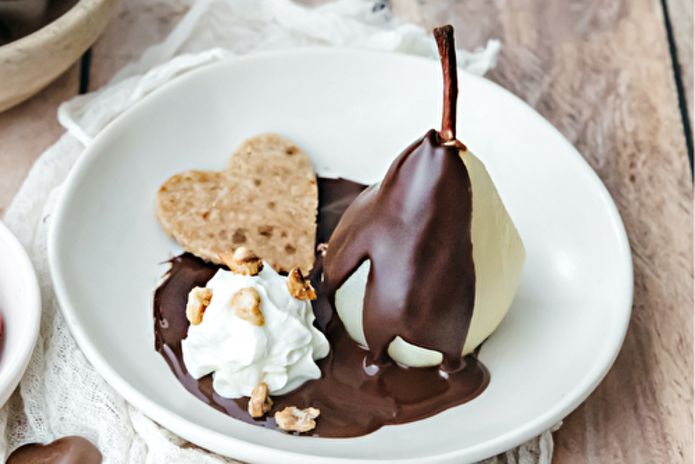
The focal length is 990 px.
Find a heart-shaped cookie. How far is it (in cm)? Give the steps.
Pixel: (246, 204)
Edge pixels: (157, 213), (317, 199)
Apparent span = √((317 − 157)² + (213 − 199)²) = 161 px
Physical span ≈ 6.3 cm
Distance from the camera = focal length × physical span / apparent span = 990 × 6.3 / 161 = 38.7 cm
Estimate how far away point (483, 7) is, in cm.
50.2
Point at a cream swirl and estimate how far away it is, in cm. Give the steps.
Pixel: (252, 342)
Edge pixels: (184, 339), (327, 341)
Apparent span = √((327 − 184)² + (341 − 339)²) = 143 px
Physical span ≈ 4.8 cm
Distance from the camera = focal length × physical span / apparent span = 990 × 4.8 / 143 = 33.2 cm
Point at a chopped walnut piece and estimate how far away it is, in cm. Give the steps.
Pixel: (296, 418)
Edge pixels: (275, 420), (320, 413)
Apparent span = √((320 − 275)² + (420 − 413)²) = 46 px
Physical span ≈ 1.5 cm
Distance from the camera = focal length × physical span / apparent span = 990 × 1.5 / 46 = 32.3 cm
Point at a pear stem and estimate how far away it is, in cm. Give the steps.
Pixel: (448, 81)
Edge pixels: (445, 25), (451, 141)
Apparent span = √((451 − 445)² + (141 − 25)²) = 116 px
Physical span ≈ 3.5 cm
Distance from the camera = focal length × physical span / apparent span = 990 × 3.5 / 116 = 29.9 cm
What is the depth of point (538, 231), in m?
0.384
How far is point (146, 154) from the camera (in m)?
0.396
